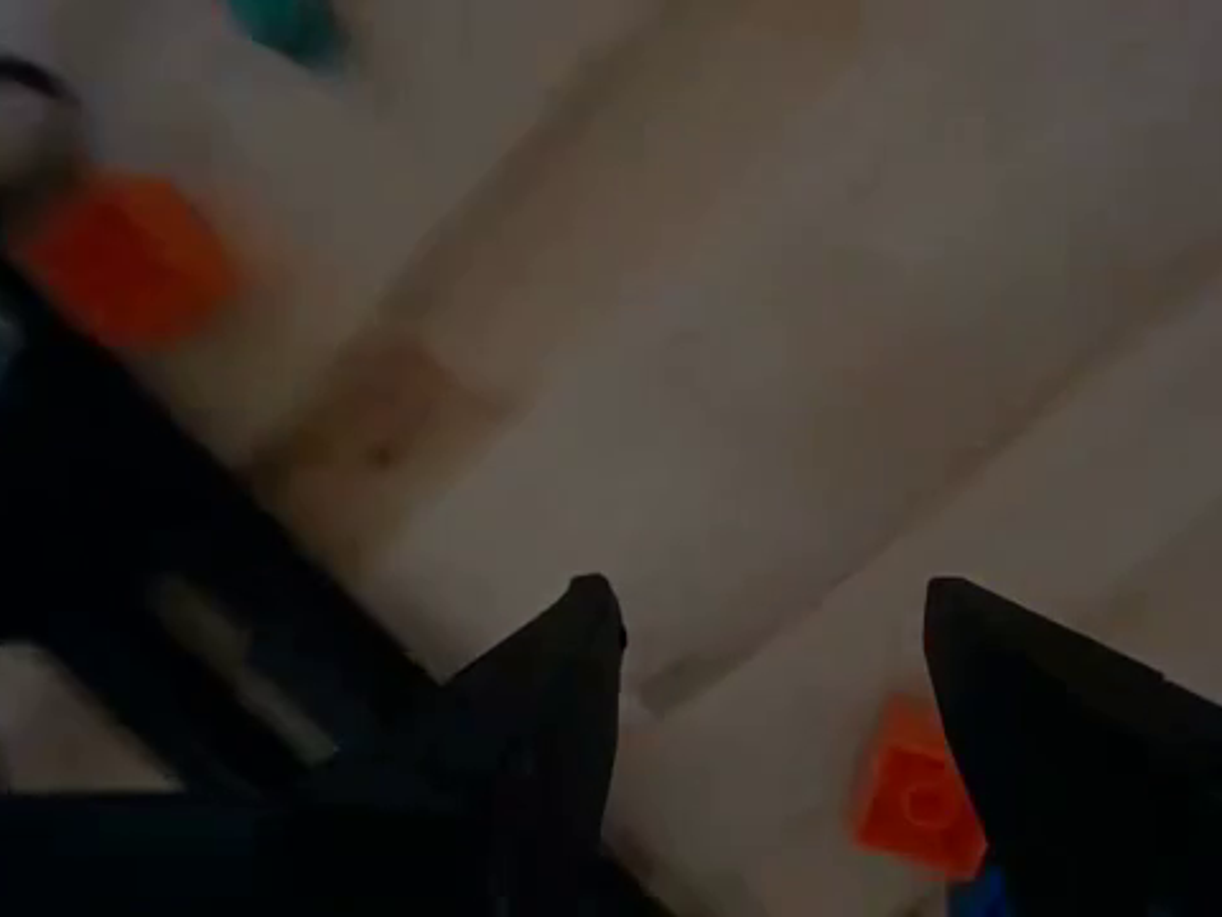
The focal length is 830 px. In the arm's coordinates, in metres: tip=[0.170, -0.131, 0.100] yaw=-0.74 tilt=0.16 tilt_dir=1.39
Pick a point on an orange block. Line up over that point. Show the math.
Orange block: pixel (920, 790)
Going straight down, the gripper lands at: (782, 452)
Offset right in the image ≈ 0.037 m
Offset up in the image ≈ -0.083 m
Image right, in the arm's axes = (cos(yaw), sin(yaw)) = (cos(-0.74), sin(-0.74)) = (0.738, -0.674)
Image up, in the arm's axes = (-sin(yaw), cos(yaw)) = (0.674, 0.738)
Move = offset right · image right + offset up · image up = 0.037 · (0.738, -0.674) + (-0.083) · (0.674, 0.738) = (-0.029, -0.086) m
New position = tip + move = (0.170, -0.131) + (-0.029, -0.086) = (0.141, -0.217) m
Distance to move = √((-0.029)² + (-0.086)²) = 0.091 m
Lined up already (within 0.02 m)? 0.091 ≥ 0.02, so no
